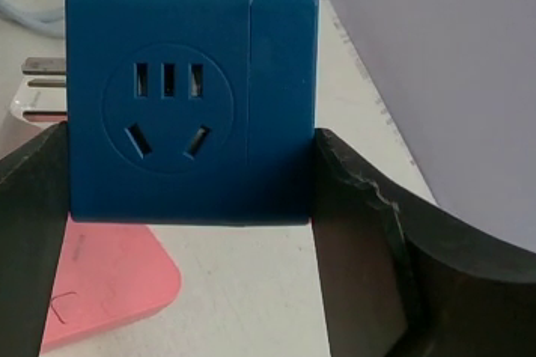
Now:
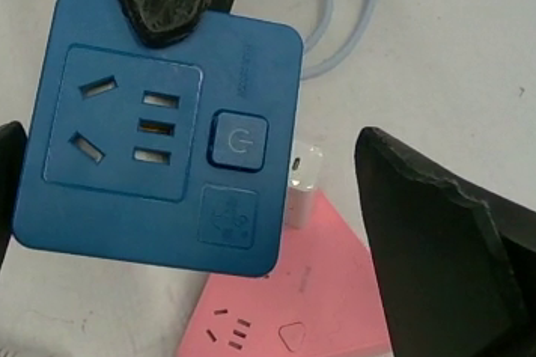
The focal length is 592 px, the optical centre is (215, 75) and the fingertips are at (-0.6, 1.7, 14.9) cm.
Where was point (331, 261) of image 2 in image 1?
[105, 228]
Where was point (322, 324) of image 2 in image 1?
[95, 293]
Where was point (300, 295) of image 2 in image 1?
[74, 264]
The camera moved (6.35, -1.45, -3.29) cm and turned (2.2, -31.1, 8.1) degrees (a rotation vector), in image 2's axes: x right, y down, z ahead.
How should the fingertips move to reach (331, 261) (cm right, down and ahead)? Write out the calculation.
In image 1: (105, 228)
Lens distortion: small
With the camera's turn undone = (105, 228) rotated by (-2.2, 31.1, -8.1) degrees = (464, 254)
Shift in x = 464 - 331 = 133 px
Pixels from centre = 464 - 215 = 249 px
Depth = (focal length * move right - pixels from centre * move ahead) / shift = (592 * 6.35 - 249 * (-3.29)) / 133 = (3759.2 - (-819.21)) / 133 = 4578.41 / 133 = 34.4 cm
Right of the camera = (x - centre x) * depth / focal length = (331 - 215) * 34.4 / 592 = 6.7 cm
Down from the camera = (y - centre y) * depth / focal length = (261 - 75) * 34.4 / 592 = 10.8 cm
From the fingertips = (right, down, depth) - fingertips = (6.7, 10.8, 34.4) - (-0.6, 1.7, 14.9) = (7.3, 9.1, 19.5) cm
If I closed now, would that point be between the fingertips? no
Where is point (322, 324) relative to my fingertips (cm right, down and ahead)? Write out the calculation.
In image 1: (95, 293)
Lens distortion: small
With the camera's turn undone = (95, 293) rotated by (-2.2, 31.1, -8.1) degrees = (463, 324)
Shift in x = 463 - 322 = 141 px
Pixels from centre = 463 - 215 = 248 px
Depth = (focal length * move right - pixels from centre * move ahead) / shift = (592 * 6.35 - 248 * (-3.29)) / 141 = (3759.2 - (-815.92)) / 141 = 4575.12 / 141 = 32.4 cm
Right of the camera = (x - centre x) * depth / focal length = (322 - 215) * 32.4 / 592 = 5.9 cm
Down from the camera = (y - centre y) * depth / focal length = (324 - 75) * 32.4 / 592 = 13.6 cm
From the fingertips = (right, down, depth) - fingertips = (5.9, 13.6, 32.4) - (-0.6, 1.7, 14.9) = (6.5, 11.9, 17.5) cm
If I closed now, would that point be between the fingertips? no
